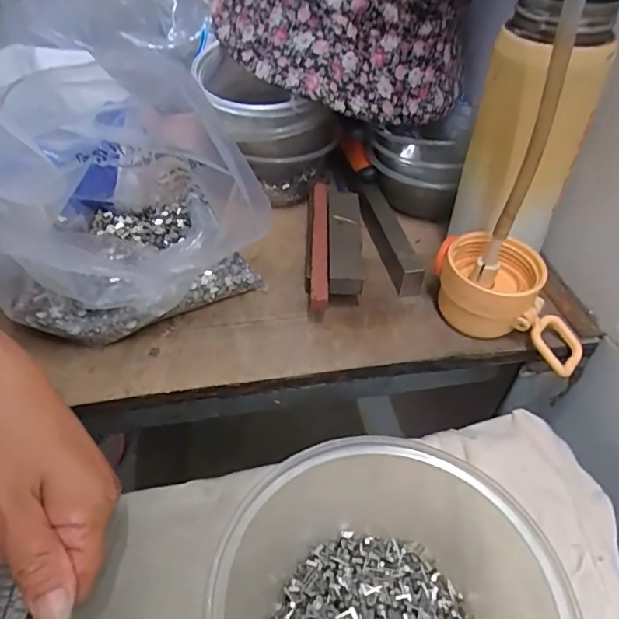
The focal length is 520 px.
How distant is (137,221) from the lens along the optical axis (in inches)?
15.69

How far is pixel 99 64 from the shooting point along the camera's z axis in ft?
1.26

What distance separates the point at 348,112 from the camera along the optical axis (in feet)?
1.29

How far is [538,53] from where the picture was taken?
27.6 cm

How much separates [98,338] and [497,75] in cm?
29.5

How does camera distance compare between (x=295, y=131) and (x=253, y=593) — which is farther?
(x=295, y=131)

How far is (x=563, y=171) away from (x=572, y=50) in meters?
0.09

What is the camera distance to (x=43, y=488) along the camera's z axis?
0.722 feet

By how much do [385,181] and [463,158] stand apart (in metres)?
0.07

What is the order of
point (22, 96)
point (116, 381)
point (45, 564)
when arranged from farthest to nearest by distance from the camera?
point (22, 96) → point (116, 381) → point (45, 564)

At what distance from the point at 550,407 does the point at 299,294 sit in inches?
8.59

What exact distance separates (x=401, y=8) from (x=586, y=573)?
38.4 cm

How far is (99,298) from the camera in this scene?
13.39 inches

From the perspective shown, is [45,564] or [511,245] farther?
[511,245]

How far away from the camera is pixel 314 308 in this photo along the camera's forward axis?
0.36 m

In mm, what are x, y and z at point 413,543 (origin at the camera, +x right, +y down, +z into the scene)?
(55, 125, 276)

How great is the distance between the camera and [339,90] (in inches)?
15.08

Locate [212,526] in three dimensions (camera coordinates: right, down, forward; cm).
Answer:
(-5.3, 12.0, 28.6)

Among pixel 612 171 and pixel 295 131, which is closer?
pixel 612 171

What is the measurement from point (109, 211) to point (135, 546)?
0.792ft

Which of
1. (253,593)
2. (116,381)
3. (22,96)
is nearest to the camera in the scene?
(253,593)

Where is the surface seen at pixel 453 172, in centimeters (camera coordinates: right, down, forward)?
(11.6, -11.0, 41.5)

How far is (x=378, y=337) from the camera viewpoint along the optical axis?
0.36 m
